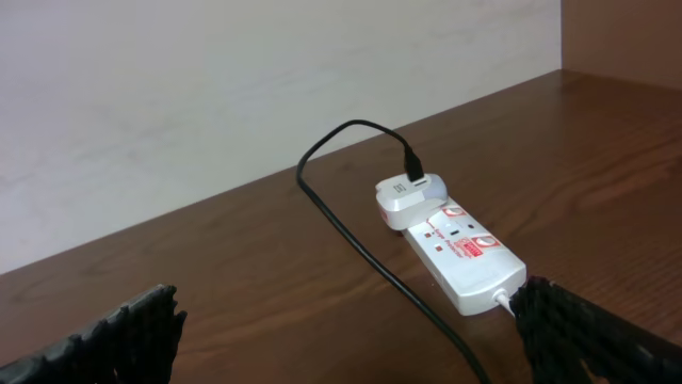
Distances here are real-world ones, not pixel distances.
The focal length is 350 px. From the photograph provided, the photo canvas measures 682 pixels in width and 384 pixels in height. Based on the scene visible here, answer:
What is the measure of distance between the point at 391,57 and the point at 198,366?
522mm

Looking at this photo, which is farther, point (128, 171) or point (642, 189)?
point (128, 171)

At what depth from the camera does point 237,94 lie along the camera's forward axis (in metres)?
0.555

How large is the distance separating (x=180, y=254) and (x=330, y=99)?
340 mm

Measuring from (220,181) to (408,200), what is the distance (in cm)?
38.6

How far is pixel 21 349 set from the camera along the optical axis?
403 mm

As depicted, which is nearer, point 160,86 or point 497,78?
point 160,86

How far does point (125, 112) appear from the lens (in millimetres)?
526

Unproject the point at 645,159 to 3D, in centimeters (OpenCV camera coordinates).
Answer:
(33.8, -3.4, 37.6)

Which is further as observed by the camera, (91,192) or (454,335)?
(91,192)

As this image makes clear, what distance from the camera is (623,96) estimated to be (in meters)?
0.505

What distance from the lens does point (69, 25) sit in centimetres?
46.8

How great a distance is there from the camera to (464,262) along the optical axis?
28.9cm

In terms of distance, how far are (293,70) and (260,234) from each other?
0.272 meters

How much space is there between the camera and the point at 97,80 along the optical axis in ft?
1.641

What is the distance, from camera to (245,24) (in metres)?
0.517

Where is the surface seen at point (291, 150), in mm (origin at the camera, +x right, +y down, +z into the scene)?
(-82, -70, 617)

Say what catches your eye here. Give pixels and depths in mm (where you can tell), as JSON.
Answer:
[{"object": "socket", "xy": [458, 251], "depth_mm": 302}, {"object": "black cable", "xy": [352, 235]}, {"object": "white adapter", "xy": [405, 197], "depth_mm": 344}]
